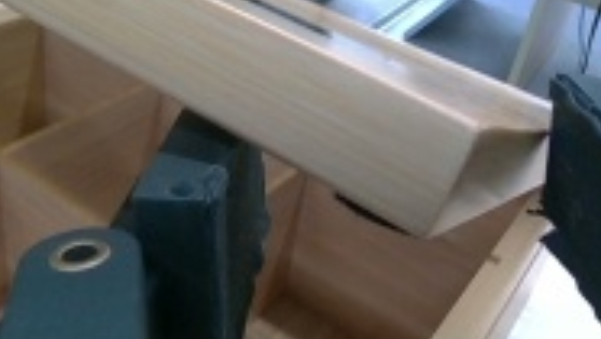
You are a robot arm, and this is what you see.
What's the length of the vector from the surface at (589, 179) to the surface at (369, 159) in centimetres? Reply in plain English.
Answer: Roughly 3 cm.
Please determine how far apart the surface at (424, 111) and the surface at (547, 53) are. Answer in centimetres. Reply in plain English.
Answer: It's about 171 cm.
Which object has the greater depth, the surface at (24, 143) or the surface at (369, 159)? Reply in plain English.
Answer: The surface at (24, 143) is deeper.
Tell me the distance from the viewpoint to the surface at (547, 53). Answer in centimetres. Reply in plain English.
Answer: Approximately 165 cm.
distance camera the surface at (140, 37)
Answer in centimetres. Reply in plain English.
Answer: About 9 cm.
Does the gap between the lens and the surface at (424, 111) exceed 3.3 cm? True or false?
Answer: true
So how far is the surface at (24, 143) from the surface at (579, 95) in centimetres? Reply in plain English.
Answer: My estimate is 18 cm.
